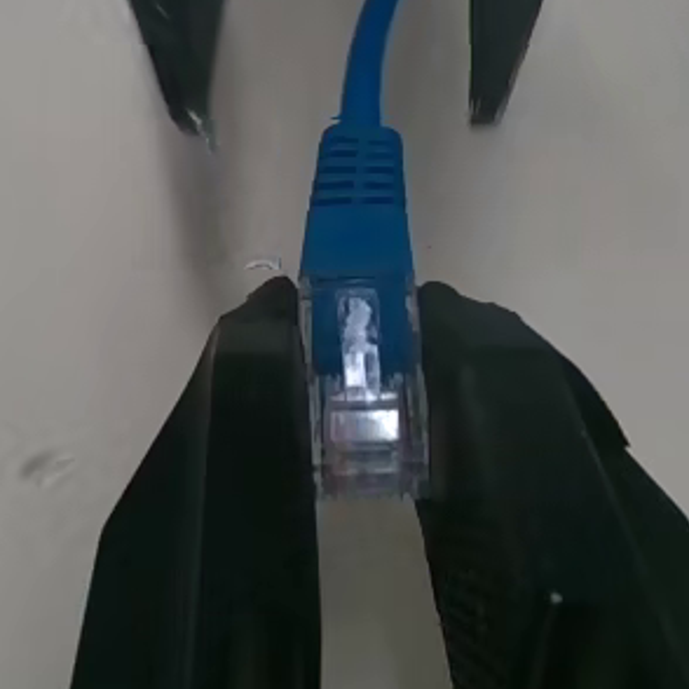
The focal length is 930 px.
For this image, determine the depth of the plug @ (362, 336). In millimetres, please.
89
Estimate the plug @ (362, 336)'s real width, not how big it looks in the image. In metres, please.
0.011
